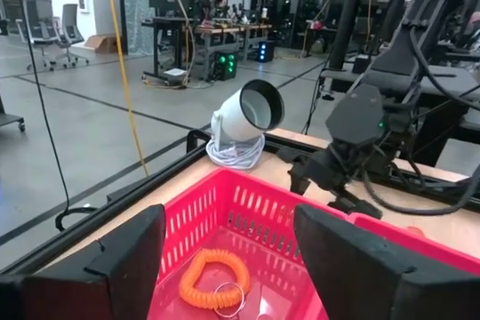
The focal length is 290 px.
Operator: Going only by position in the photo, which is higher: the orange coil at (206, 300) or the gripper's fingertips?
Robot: the gripper's fingertips
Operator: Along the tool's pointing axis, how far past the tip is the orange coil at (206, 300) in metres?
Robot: 0.057 metres
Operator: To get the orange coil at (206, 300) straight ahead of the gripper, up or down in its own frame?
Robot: down
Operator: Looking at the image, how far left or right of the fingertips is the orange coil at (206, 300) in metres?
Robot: left 0.009 metres
